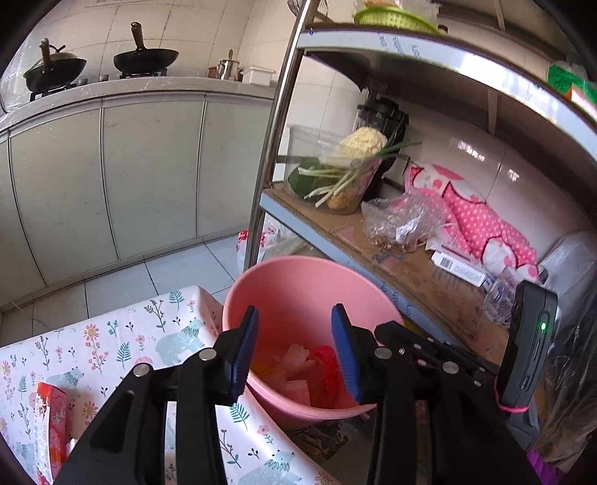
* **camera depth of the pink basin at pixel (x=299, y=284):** 34 cm
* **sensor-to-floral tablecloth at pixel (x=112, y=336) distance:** 18 cm
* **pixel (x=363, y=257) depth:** 38 cm
